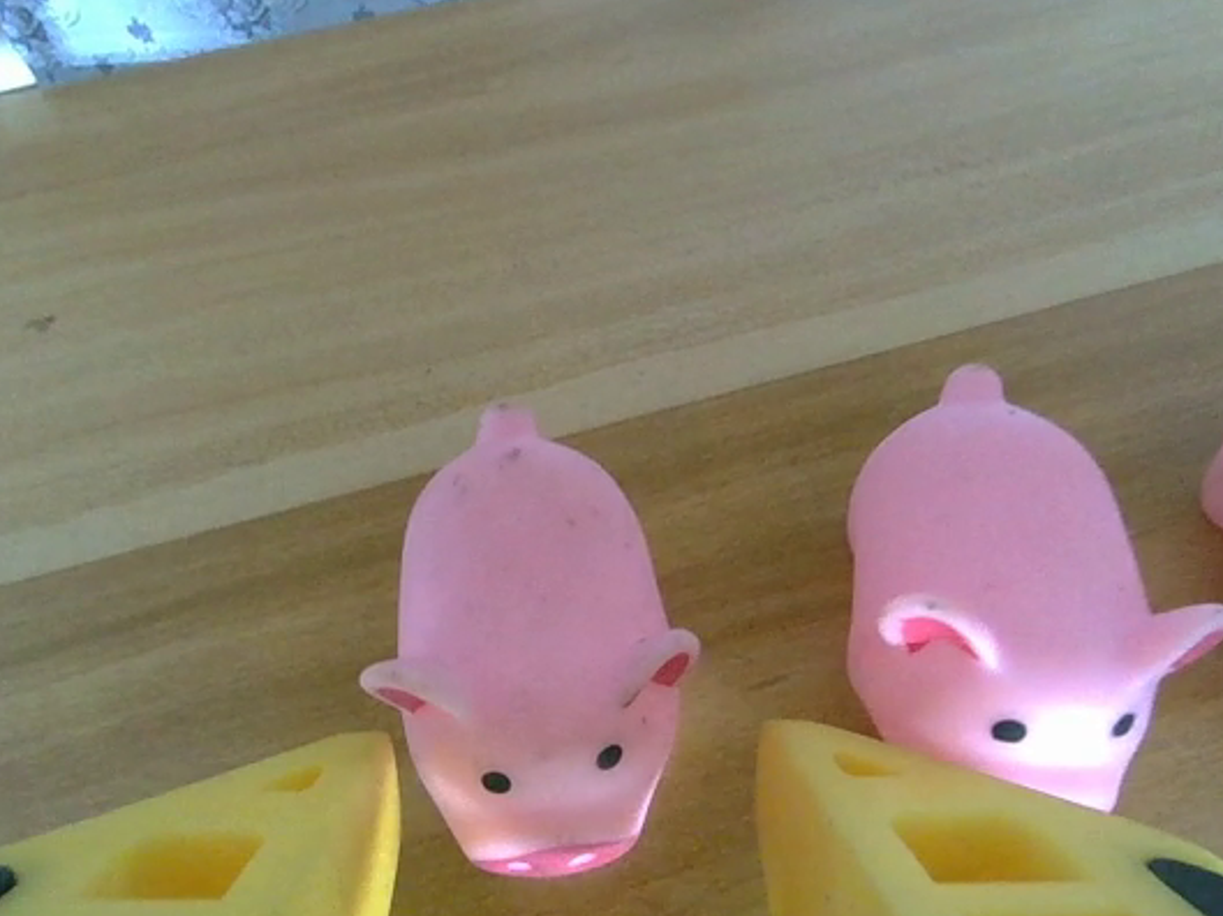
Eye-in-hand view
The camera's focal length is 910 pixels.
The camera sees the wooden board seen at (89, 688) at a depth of 12 centimetres.
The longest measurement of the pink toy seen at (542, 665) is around 4 centimetres.
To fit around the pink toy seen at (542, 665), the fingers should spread 3 centimetres.
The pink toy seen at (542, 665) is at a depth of 8 centimetres.
